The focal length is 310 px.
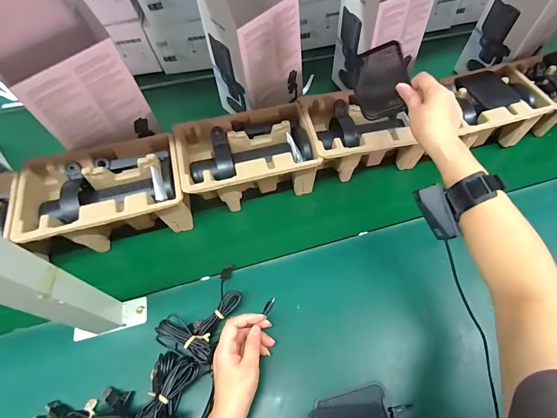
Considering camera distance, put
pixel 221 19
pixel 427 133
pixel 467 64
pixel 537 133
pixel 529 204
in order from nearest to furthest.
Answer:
pixel 427 133, pixel 221 19, pixel 529 204, pixel 537 133, pixel 467 64

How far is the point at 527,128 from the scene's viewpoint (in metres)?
0.575

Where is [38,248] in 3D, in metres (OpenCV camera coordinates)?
(-0.377, 0.063, 0.544)

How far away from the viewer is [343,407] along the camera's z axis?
40.6 centimetres

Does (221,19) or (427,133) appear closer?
(427,133)

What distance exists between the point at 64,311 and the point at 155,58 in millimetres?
580

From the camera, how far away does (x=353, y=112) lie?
0.565 m

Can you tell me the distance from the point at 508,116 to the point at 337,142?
31.6 cm

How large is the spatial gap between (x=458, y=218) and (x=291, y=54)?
1.439 ft

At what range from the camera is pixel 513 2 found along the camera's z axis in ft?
1.888

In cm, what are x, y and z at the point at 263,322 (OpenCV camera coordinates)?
(-1.8, 15.9, 44.4)

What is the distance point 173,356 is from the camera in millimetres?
456

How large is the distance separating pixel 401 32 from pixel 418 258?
17.21 inches

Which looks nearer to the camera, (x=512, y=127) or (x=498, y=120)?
(x=498, y=120)

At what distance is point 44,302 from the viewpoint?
356 millimetres

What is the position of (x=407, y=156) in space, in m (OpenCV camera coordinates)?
(0.255, -0.103, 0.592)

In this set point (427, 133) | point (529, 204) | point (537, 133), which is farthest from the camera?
point (537, 133)

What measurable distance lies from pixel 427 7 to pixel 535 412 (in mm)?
656

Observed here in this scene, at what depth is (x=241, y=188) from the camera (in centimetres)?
59.4

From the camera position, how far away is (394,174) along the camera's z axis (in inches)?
24.37

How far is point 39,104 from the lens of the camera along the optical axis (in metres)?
0.472

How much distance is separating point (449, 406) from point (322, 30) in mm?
817

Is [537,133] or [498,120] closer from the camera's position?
[498,120]
